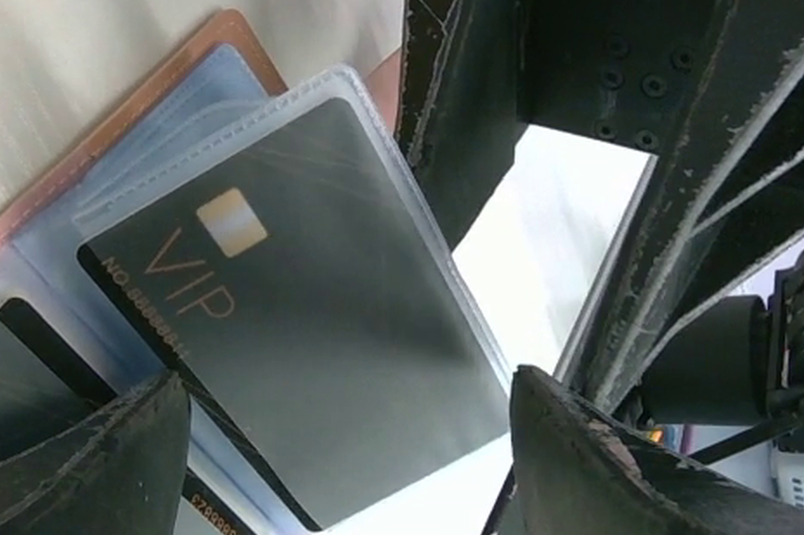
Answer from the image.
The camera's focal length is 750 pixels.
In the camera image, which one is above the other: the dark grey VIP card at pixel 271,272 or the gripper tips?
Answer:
The dark grey VIP card at pixel 271,272.
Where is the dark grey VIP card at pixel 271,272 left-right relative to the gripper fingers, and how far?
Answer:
13 millimetres left.
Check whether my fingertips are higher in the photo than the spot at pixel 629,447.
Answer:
Yes.
